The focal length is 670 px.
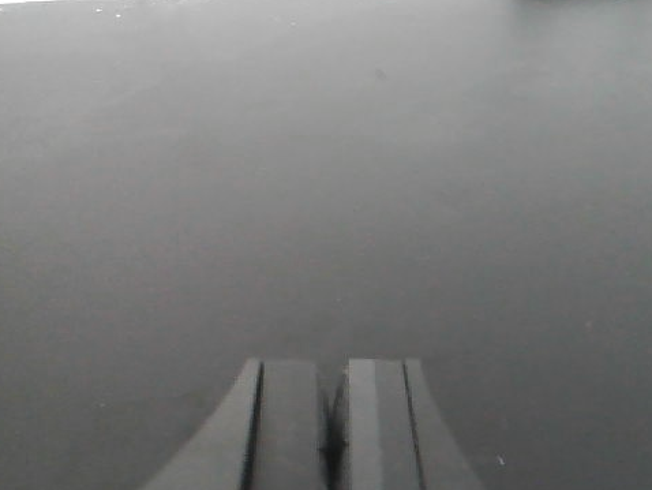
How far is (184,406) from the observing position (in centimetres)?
29.1

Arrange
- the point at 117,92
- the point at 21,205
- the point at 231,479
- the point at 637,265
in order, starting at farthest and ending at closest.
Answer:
the point at 117,92
the point at 21,205
the point at 637,265
the point at 231,479

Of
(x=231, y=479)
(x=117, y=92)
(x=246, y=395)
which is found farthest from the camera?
(x=117, y=92)

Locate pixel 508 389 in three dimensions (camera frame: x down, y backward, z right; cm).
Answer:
(6.1, -28.5, 7.7)

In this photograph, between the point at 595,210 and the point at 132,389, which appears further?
the point at 595,210

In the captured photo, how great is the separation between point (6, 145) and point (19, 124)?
35 mm

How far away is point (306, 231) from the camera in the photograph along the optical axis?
398mm

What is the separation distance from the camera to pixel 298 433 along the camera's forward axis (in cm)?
9.7

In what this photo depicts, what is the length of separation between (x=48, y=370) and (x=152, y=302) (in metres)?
0.060

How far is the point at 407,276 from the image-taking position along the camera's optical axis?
0.355 m

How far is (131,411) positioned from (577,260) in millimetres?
234

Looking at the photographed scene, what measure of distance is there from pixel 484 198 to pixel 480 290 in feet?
0.296

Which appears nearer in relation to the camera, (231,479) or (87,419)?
(231,479)

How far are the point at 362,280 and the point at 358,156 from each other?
0.461 feet

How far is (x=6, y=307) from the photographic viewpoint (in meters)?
0.359

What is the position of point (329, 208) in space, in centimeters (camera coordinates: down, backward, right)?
(-2.3, -41.8, 0.2)

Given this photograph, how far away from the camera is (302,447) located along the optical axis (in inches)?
3.73

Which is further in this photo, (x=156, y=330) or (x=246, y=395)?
(x=156, y=330)

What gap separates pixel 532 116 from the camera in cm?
49.7

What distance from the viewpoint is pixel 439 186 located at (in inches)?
16.90

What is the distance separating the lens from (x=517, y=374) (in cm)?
29.1

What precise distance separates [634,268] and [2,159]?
1.428ft

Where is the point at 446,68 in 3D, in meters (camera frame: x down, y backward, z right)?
(-0.154, -0.586, 0.105)
